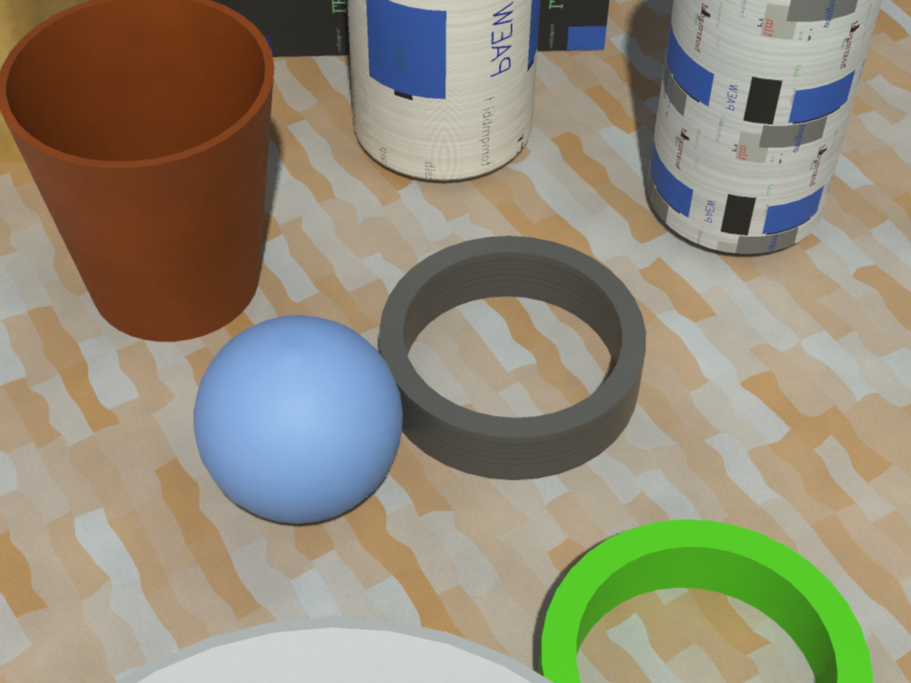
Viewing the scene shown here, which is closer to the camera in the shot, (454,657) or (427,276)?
(454,657)

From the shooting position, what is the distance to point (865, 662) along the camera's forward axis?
0.437m

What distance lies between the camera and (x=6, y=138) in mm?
597

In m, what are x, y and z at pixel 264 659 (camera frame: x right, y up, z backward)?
(-0.047, -0.078, -0.369)

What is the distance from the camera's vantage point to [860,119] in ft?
2.066

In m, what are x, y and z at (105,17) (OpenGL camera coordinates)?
(-0.121, 0.113, -0.520)

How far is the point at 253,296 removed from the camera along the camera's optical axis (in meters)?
0.560

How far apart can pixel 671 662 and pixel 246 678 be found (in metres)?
0.150

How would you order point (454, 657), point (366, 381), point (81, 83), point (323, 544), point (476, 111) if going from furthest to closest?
point (476, 111) > point (81, 83) > point (323, 544) > point (366, 381) > point (454, 657)

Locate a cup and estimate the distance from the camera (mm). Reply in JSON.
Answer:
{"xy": [144, 103], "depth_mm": 546}

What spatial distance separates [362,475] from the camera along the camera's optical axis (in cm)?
46.2

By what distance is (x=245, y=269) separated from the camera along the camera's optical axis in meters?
0.537

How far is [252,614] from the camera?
1.550 feet

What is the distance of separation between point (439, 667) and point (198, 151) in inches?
7.37

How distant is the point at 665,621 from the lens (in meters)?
0.472

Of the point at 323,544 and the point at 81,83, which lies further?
the point at 81,83

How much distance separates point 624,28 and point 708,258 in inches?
5.66

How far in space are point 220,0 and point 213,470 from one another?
24.6 centimetres
